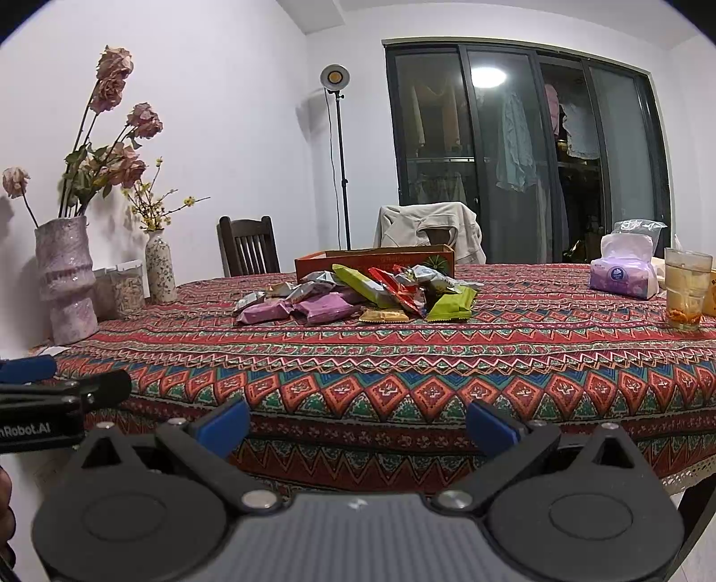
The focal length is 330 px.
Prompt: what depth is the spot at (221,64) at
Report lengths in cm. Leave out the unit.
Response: 101.2

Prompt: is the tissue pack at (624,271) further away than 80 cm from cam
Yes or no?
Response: no

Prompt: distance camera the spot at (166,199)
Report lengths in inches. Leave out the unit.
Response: 34.4

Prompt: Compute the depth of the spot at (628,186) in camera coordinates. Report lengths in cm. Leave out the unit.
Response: 177.1

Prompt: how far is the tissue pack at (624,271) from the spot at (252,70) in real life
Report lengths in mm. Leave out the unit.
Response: 1751

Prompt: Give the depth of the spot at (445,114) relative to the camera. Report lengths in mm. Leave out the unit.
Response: 2005

